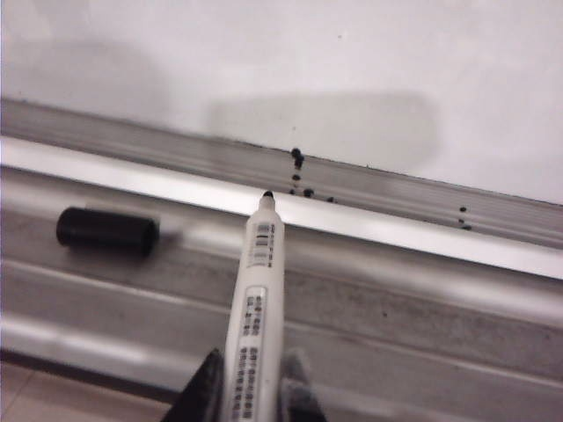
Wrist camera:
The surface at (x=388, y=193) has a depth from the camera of 0.149 m.
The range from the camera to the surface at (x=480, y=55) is 0.114 m.
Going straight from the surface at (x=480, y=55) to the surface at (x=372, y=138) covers 0.040 m.
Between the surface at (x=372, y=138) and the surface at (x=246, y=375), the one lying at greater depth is the surface at (x=372, y=138).
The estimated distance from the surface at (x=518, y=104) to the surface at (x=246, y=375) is 0.110 m.
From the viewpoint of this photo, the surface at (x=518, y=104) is 0.122 m away.
